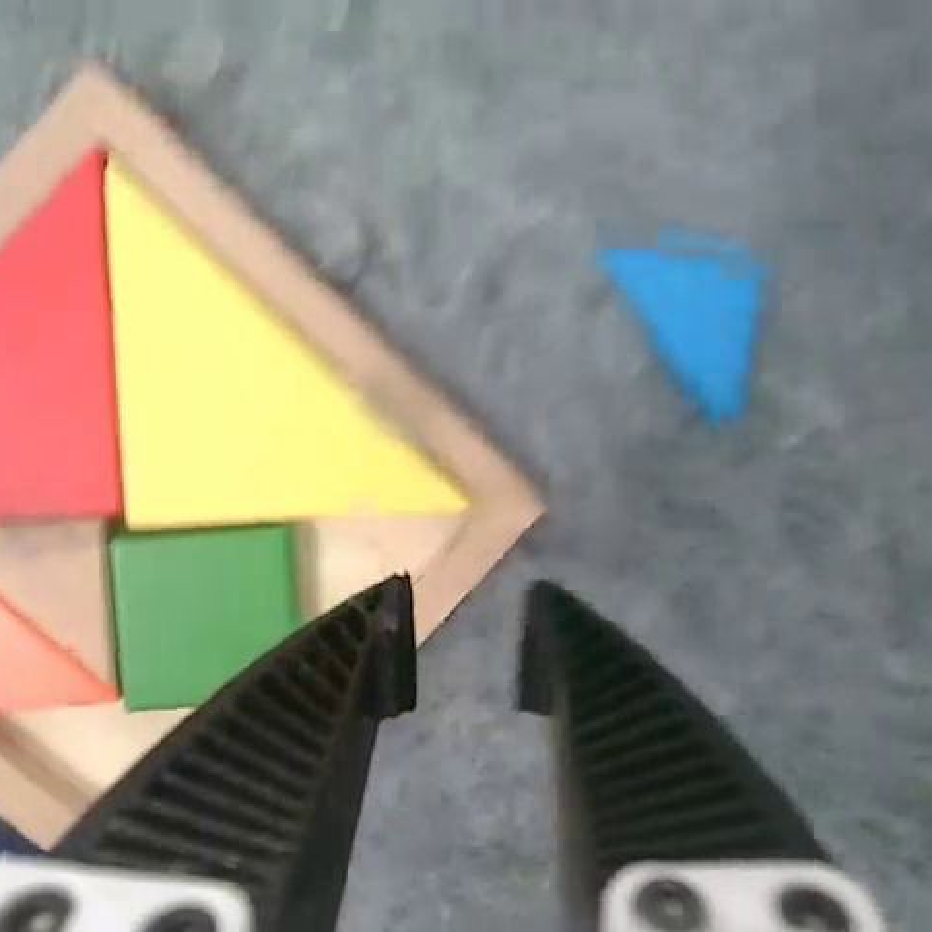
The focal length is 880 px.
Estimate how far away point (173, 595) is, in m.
0.181
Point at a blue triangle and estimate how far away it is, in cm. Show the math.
Pixel: (696, 321)
Opposite edges: (652, 344), (766, 274)
Span in the image = √((766 - 652)² + (344 - 274)²) = 134 px
Actual span ≈ 2.9 cm
Depth = focal length · actual span / span in the image = 880 · 2.9 / 134 = 19.0 cm
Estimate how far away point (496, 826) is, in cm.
20.0
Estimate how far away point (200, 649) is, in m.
0.183
